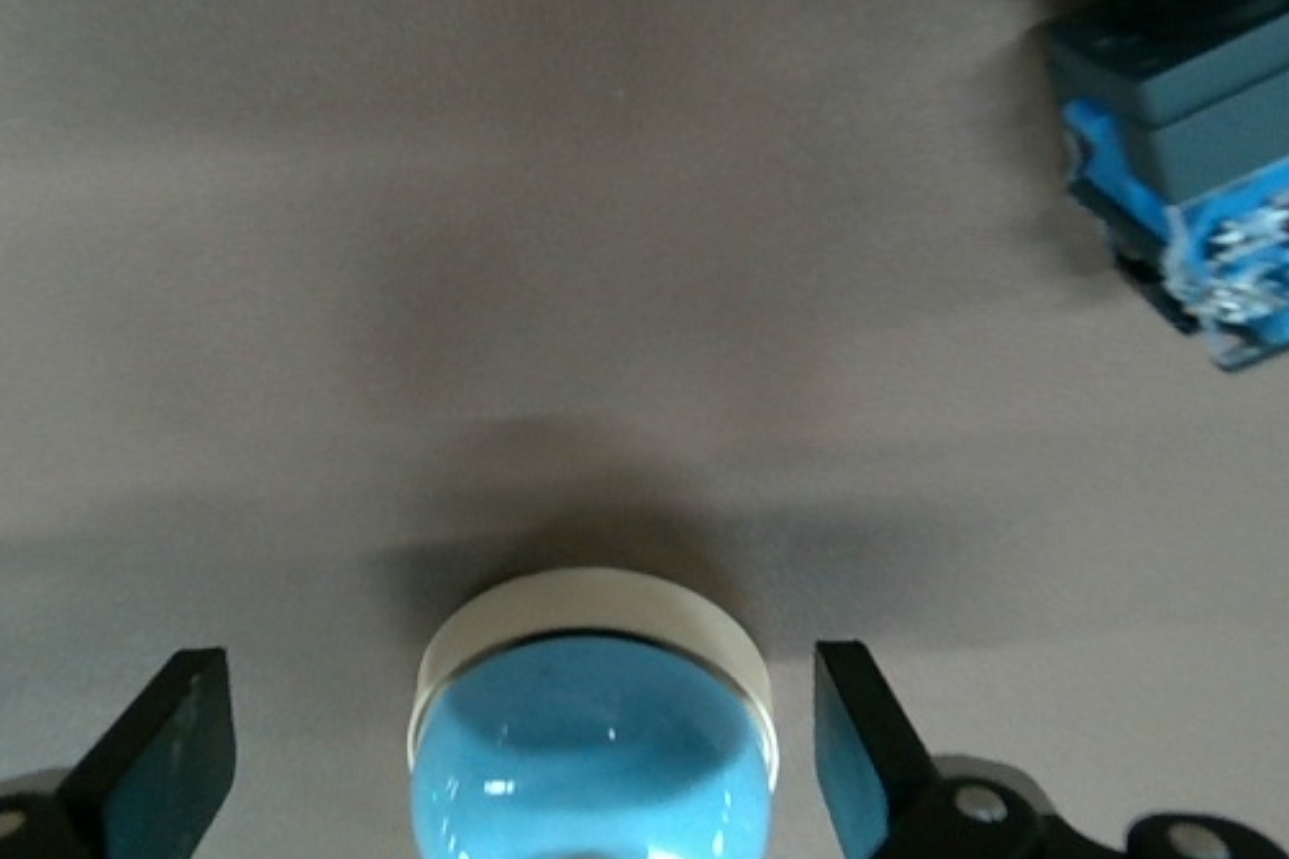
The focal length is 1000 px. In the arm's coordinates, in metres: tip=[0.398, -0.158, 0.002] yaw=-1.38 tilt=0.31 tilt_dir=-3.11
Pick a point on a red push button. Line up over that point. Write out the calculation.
Red push button: pixel (1218, 16)
Where the gripper would land: (522, 662)
Gap right in the picture ≈ 0.077 m
Gap up in the picture ≈ 0.106 m
Picture right, in the arm's axes = (cos(yaw), sin(yaw)) = (cos(-1.38), sin(-1.38)) = (0.190, -0.982)
Picture up, in the arm's axes = (-sin(yaw), cos(yaw)) = (0.982, 0.190)
Move = gap right · picture right + gap up · picture up = 0.077 · (0.190, -0.982) + 0.106 · (0.982, 0.190) = (0.119, -0.055) m
New position = tip + move = (0.398, -0.158) + (0.119, -0.055) = (0.517, -0.213) m
Length of the move = √(0.119² + (-0.055)²) = 0.131 m
Lined up before the move (within 0.02 m)? 0.131 ≥ 0.02, so no
